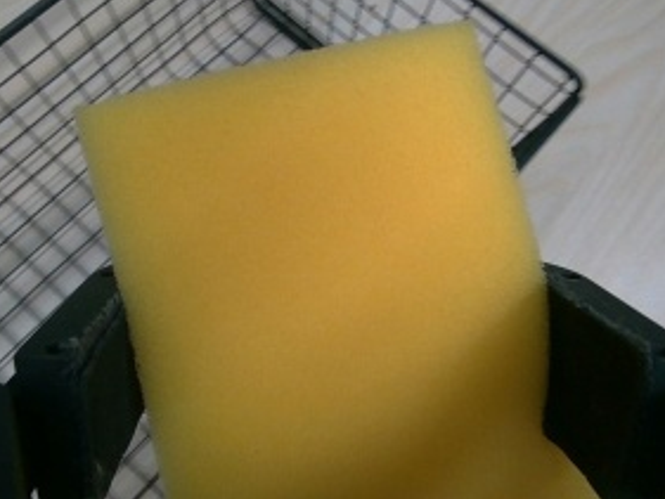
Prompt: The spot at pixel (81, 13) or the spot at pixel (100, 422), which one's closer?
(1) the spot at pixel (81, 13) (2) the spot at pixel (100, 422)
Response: (2) the spot at pixel (100, 422)

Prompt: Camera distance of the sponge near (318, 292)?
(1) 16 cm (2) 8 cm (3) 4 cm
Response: (2) 8 cm

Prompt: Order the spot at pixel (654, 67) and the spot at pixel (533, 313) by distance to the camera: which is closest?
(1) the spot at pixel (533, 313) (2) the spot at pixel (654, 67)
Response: (1) the spot at pixel (533, 313)

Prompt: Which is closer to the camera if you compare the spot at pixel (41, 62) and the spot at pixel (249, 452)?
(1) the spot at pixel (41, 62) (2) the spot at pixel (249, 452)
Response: (2) the spot at pixel (249, 452)

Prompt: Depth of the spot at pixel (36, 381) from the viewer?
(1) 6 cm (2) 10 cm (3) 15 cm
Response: (1) 6 cm

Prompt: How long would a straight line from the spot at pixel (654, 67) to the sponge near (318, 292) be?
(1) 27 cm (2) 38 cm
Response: (1) 27 cm

